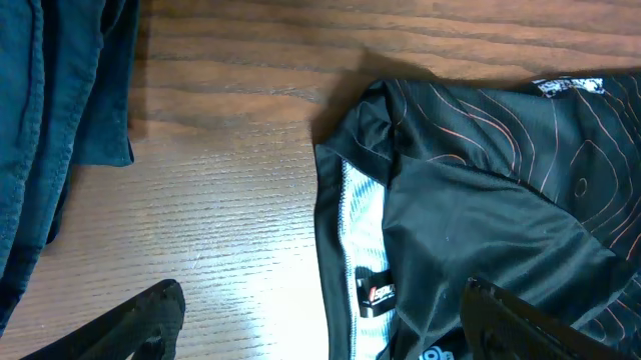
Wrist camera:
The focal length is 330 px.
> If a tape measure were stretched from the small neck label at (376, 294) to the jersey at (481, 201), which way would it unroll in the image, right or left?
right
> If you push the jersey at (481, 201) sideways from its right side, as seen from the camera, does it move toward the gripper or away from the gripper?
toward the gripper
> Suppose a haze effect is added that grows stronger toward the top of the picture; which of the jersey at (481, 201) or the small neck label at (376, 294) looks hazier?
the jersey
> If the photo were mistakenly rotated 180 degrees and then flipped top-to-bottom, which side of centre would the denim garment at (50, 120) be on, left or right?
right
